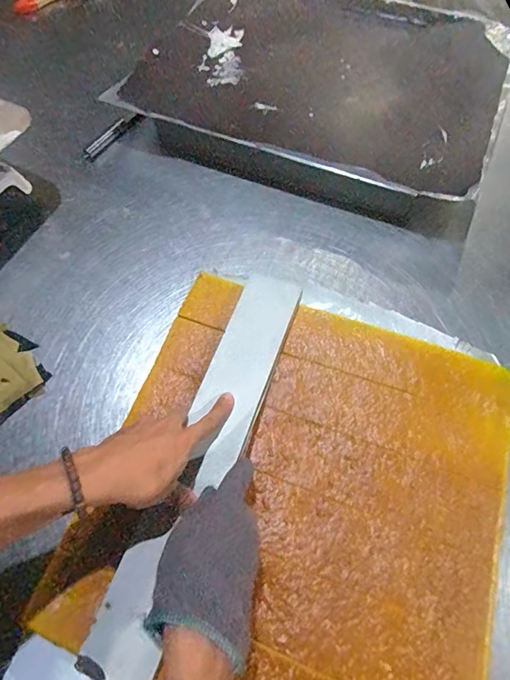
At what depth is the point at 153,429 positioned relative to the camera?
1.360 feet

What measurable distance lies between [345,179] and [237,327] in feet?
1.002

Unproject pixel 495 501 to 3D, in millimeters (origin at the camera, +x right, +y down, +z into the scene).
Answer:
(253, 170, 454)

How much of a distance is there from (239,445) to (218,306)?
18.4 cm

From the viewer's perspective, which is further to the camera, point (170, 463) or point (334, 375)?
point (334, 375)

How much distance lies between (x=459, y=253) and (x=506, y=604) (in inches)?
17.49

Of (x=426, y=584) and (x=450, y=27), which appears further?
(x=450, y=27)

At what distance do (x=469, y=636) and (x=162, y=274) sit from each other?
546 mm

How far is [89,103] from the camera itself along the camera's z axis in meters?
0.683

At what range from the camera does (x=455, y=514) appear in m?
0.451

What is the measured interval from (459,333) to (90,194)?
59.0 cm

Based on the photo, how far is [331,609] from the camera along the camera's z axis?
0.417 m

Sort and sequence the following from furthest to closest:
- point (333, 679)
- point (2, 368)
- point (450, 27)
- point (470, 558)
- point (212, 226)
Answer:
point (450, 27) > point (212, 226) > point (2, 368) > point (470, 558) > point (333, 679)

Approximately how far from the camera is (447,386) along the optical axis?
501 millimetres

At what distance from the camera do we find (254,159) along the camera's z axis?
654mm

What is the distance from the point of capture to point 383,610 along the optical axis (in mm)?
415

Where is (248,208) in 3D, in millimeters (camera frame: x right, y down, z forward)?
(-9, -207, 666)

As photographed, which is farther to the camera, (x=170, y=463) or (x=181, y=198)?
(x=181, y=198)

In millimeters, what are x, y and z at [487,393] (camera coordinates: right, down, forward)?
(270, 62, 496)

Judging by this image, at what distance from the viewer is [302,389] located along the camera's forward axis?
20.29 inches

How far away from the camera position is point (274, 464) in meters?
0.479

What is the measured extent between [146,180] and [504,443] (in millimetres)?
616

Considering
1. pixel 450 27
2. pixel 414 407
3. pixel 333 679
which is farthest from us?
pixel 450 27
